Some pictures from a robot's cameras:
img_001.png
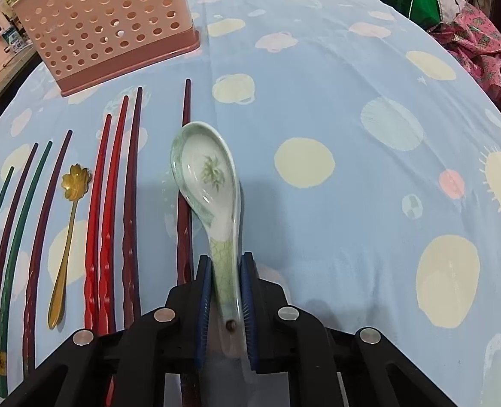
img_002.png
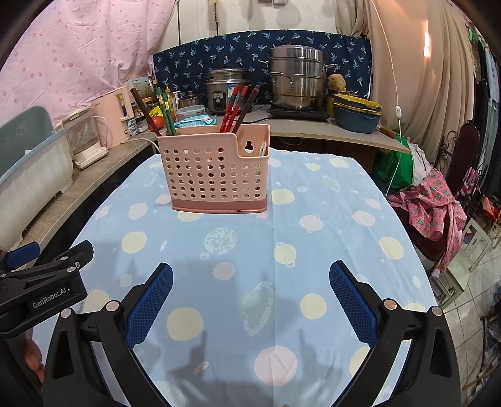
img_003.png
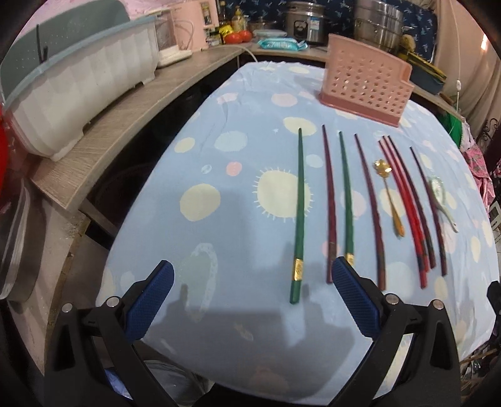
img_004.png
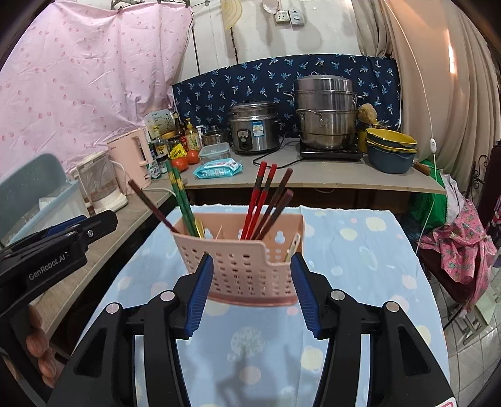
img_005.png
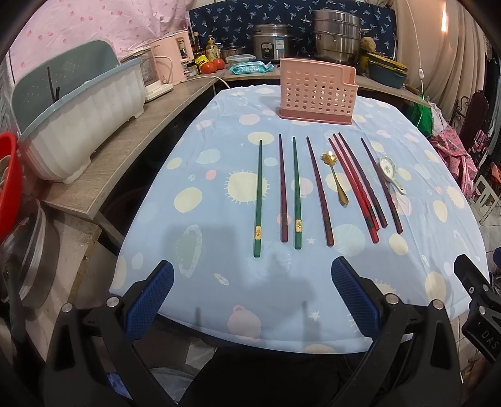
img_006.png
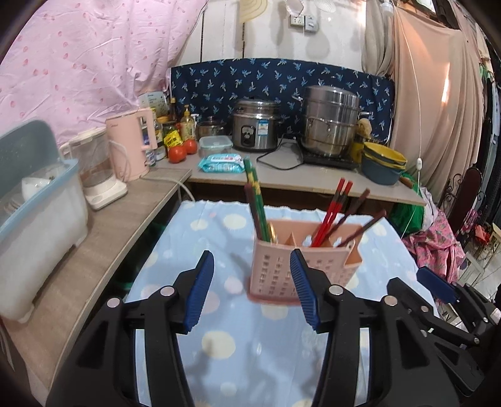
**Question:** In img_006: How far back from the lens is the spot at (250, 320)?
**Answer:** 28.3 cm

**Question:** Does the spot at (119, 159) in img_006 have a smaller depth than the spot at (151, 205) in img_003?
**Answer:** nope

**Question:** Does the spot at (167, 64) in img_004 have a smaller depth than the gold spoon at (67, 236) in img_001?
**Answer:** nope

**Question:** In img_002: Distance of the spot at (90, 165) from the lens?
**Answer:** 50.6 cm

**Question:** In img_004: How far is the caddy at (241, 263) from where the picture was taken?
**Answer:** 25.2 cm

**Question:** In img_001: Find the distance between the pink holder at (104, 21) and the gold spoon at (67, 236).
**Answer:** 21.2 cm

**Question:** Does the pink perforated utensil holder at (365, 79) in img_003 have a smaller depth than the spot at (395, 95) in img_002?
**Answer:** yep

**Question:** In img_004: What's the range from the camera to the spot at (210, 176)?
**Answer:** 75.1 cm

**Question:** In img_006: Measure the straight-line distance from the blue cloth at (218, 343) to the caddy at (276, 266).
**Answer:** 15.9 cm

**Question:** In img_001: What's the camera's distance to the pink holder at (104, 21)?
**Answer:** 19.1 cm

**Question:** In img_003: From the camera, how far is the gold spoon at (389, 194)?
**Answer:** 20.4 cm

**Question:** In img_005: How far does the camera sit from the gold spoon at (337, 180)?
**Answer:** 28.6 cm

